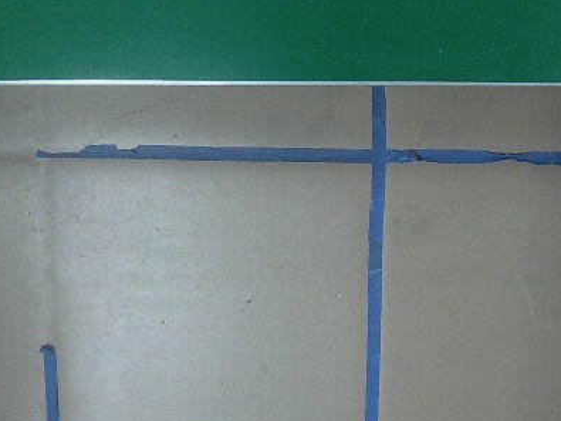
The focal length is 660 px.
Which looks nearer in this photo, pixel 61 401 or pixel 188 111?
pixel 188 111

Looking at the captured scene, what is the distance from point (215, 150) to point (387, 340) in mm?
189

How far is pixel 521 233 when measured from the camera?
1.519 feet

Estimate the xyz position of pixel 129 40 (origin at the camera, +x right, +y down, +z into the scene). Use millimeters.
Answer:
(-90, -102, 408)

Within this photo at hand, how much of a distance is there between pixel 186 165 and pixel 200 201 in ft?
0.091

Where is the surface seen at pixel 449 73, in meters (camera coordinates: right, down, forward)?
(0.100, -0.081, 0.383)

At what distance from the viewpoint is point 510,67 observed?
0.377m

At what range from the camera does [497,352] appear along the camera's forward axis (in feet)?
1.566

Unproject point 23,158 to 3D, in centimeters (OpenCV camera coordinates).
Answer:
(-18.7, -3.8, 50.6)

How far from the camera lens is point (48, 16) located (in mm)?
413

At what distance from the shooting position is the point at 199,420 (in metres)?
0.517

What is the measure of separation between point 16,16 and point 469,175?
1.019 ft

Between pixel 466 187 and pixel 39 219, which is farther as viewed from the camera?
pixel 39 219

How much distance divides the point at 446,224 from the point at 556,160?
0.293 ft

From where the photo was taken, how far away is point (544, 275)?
46.5 cm

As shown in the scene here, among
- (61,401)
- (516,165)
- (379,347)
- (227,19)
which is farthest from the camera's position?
(61,401)

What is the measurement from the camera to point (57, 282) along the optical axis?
516 millimetres

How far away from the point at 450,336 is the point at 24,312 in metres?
0.322

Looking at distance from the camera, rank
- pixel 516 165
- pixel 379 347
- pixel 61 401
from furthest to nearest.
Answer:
pixel 61 401
pixel 379 347
pixel 516 165

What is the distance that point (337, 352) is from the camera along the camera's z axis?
494 mm

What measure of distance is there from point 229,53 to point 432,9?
123 millimetres

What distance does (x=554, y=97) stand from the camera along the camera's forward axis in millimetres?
447

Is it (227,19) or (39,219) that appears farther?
(39,219)
